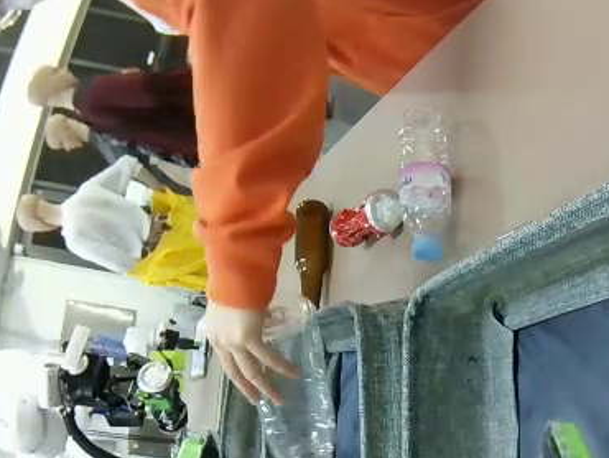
The offset in depth of point column 27, row 320 relative to the red can located at column 367, row 218 is 4.67 m.
The estimated distance from the small plastic bottle located at column 415, row 183 to the red can located at column 367, row 218 is 0.12 m.
The small plastic bottle located at column 415, row 183 sits 0.59 m from the camera.
